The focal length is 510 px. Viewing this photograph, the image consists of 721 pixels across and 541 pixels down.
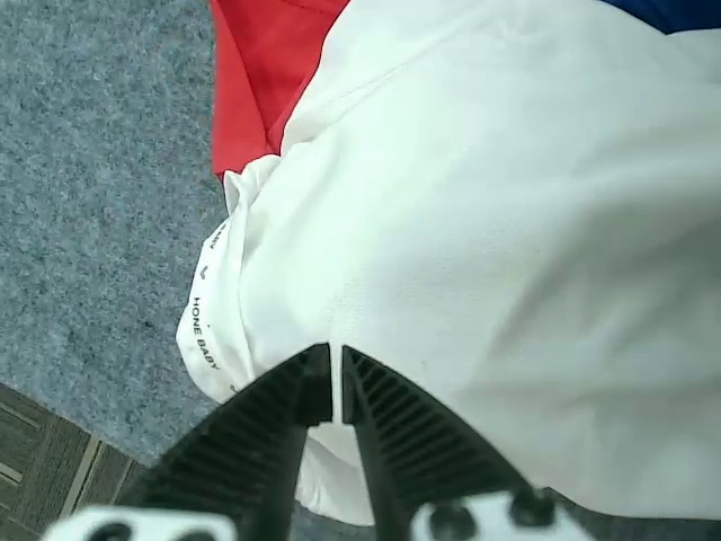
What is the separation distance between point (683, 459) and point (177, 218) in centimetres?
23.7

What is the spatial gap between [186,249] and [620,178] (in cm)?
19.7

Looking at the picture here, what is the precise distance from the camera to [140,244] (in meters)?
0.260

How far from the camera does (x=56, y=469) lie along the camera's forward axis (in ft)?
3.776

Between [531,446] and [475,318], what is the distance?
0.160 feet

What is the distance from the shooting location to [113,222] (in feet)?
0.855

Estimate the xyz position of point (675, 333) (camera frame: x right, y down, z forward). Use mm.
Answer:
(100, 19, 161)

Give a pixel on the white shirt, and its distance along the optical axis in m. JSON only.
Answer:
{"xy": [507, 224], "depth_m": 0.144}

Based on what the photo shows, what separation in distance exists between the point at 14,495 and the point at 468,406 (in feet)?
4.634

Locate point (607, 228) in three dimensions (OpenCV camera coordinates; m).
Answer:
(0.070, -0.012, 0.144)

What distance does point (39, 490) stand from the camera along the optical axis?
3.828 feet

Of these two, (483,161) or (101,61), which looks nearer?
(483,161)

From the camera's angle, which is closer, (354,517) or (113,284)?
(354,517)

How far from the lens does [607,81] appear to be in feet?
0.503

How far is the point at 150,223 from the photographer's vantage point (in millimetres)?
258

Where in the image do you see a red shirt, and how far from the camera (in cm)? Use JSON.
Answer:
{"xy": [258, 80], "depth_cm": 22.6}

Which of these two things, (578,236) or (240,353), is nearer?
(578,236)

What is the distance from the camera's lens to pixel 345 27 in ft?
0.658

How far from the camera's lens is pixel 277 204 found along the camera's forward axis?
181mm
